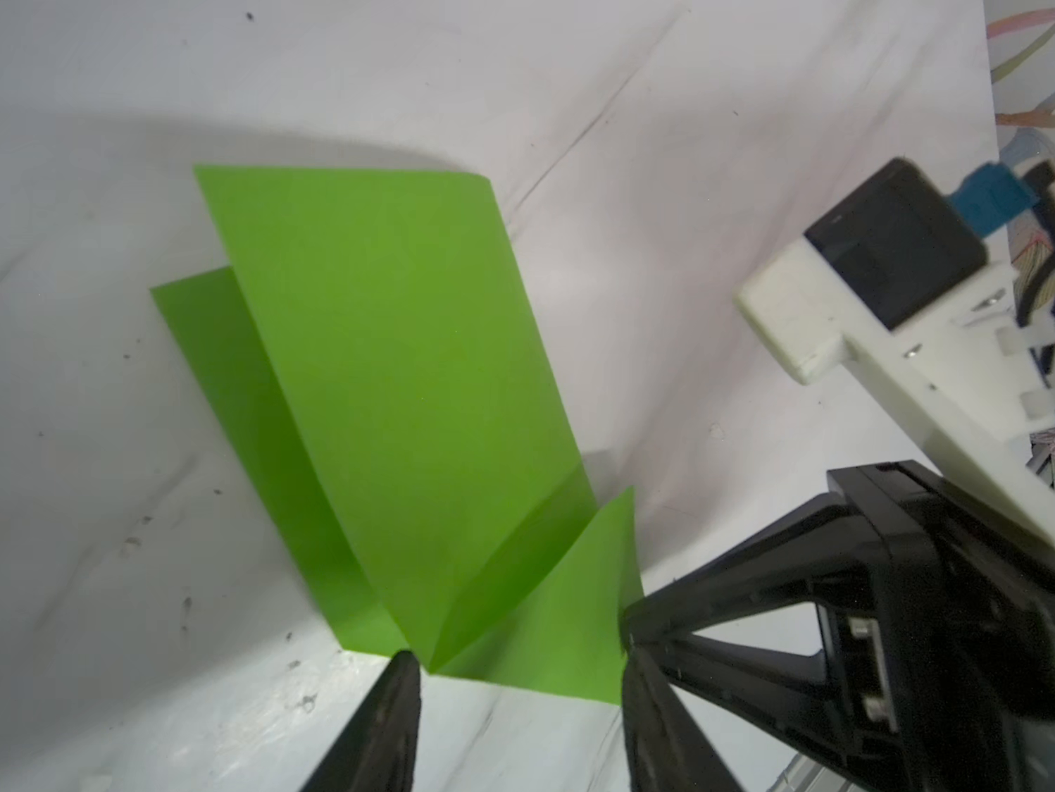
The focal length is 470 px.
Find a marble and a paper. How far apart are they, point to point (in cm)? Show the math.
Marble: pixel (108, 682), depth ≈ 11.0 cm
Paper: pixel (362, 344), depth ≈ 12.4 cm
Difference in the image plane ≈ 9.3 cm
Depth difference = 12.4 - 11.0 = 1.4 cm
Total distance = √(difference in the image plane² + depth difference²) = √(9.3² + 1.4²) = 9.4 cm
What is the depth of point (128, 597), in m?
0.111
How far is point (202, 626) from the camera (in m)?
0.119
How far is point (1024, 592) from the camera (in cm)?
9.4
